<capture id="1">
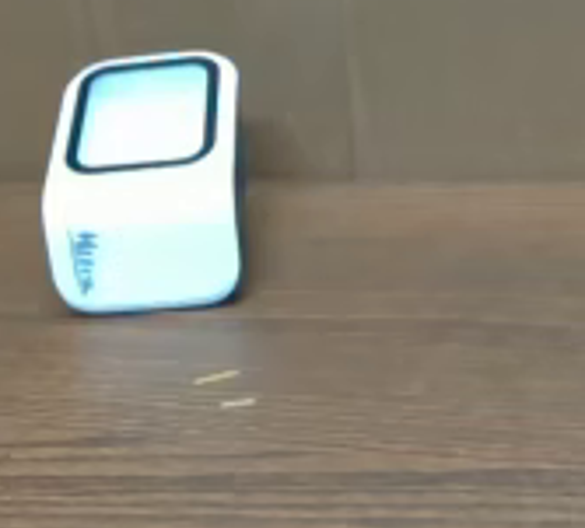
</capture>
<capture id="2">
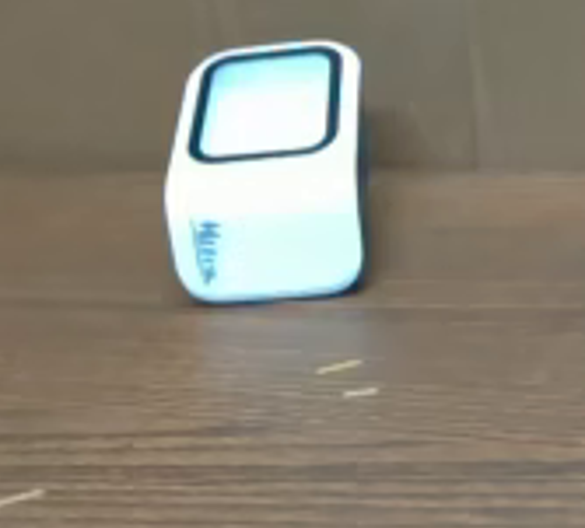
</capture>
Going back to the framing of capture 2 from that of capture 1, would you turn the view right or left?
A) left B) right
A
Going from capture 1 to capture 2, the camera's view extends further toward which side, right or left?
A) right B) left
B
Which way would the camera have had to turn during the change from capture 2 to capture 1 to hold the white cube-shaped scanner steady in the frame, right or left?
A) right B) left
B
